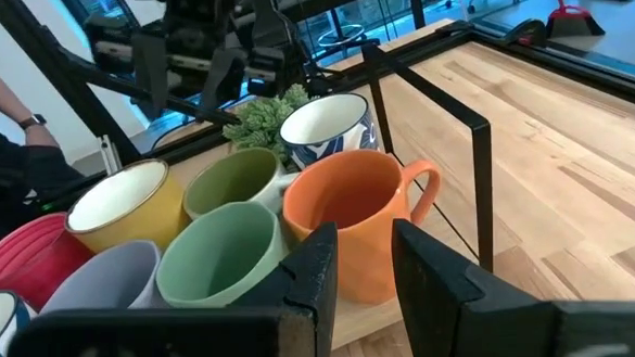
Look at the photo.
The spot at 475,272 — depth?
7.0 cm

The spot at 399,280 — depth?
9.3 cm

The spot at 441,27 — depth?
75.2 cm

The spot at 420,292 — depth?
7.8 cm

The spot at 429,142 — depth?
49.0 cm

The spot at 39,323 — depth?
3.6 cm

